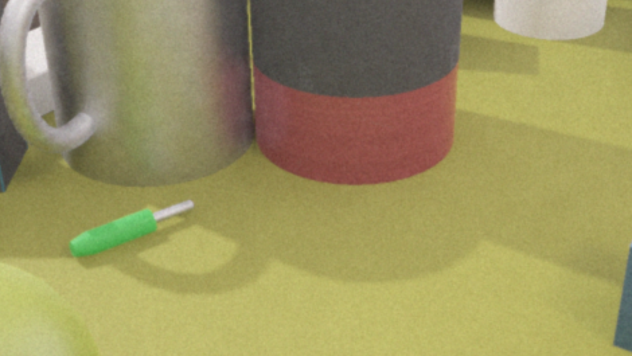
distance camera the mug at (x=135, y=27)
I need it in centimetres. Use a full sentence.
The estimated depth of the mug at (x=135, y=27) from the camera is 37.1 cm.

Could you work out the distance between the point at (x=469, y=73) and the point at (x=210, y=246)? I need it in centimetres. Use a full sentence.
The distance from the point at (x=469, y=73) to the point at (x=210, y=246) is 18.7 cm.

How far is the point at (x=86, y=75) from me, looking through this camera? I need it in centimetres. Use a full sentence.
From the lens, the point at (x=86, y=75) is about 38.6 cm away.

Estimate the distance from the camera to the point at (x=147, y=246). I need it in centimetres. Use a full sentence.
From the viewpoint of this photo, the point at (x=147, y=246) is 37.2 cm away.

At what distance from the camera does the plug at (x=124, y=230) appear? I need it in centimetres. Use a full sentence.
The camera sees the plug at (x=124, y=230) at a depth of 36.9 cm.

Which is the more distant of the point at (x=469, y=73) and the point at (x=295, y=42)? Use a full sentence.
Given the point at (x=469, y=73) and the point at (x=295, y=42), the farther one from the lens is the point at (x=469, y=73).

